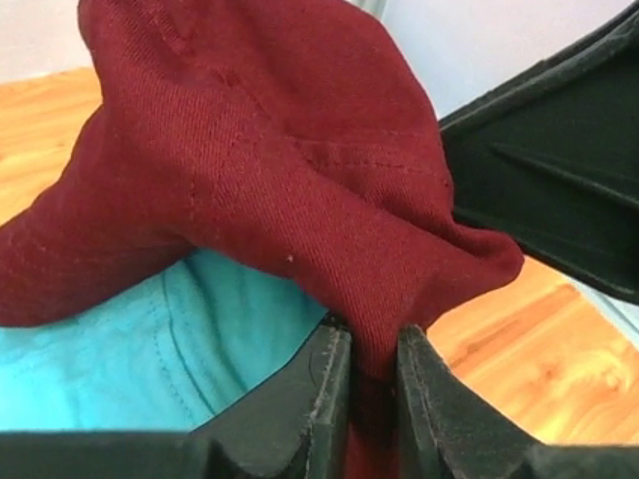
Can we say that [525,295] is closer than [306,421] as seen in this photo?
No

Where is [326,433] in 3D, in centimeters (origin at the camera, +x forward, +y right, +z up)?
(8.6, 0.1, -2.6)

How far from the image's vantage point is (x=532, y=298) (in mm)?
590

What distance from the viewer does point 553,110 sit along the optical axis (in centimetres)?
15.6

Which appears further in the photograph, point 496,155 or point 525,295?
point 525,295

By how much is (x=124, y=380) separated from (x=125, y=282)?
3.2cm

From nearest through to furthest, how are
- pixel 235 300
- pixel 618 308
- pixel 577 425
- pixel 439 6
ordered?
pixel 235 300
pixel 577 425
pixel 618 308
pixel 439 6

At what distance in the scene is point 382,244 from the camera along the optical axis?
5.41 inches

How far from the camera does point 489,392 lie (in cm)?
51.5

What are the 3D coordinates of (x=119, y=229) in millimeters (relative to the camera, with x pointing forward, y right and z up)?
(176, -52, 2)

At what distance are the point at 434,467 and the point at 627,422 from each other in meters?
0.535

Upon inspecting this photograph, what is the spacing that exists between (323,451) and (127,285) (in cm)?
14.6

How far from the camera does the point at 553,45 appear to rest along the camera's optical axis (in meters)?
0.645

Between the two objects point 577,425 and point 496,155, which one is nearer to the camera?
point 496,155

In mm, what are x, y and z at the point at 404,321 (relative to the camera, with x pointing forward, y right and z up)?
(133, 18, -17)

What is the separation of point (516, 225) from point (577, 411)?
41.2 cm

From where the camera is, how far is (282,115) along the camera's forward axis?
166 mm

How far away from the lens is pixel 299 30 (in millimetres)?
172

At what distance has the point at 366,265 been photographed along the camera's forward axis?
0.135 metres

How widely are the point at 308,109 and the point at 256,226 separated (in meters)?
0.043

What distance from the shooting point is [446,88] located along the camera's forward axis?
78.4 cm

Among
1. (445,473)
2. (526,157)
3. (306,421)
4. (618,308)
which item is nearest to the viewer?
(445,473)

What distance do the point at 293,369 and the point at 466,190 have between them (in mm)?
89
